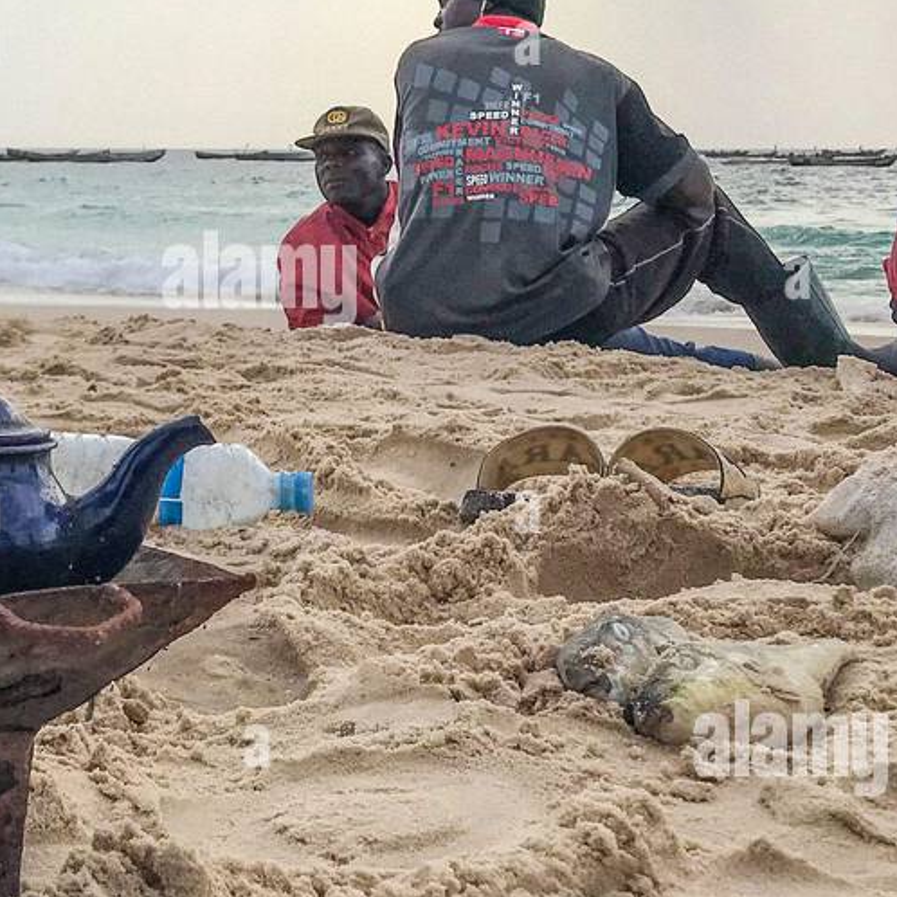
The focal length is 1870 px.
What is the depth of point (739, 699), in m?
1.067
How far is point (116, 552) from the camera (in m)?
0.835
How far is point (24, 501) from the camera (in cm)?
83.1
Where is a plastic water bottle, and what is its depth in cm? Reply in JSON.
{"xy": [190, 481], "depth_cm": 151.7}
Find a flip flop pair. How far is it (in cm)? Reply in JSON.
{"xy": [586, 456], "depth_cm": 153.5}
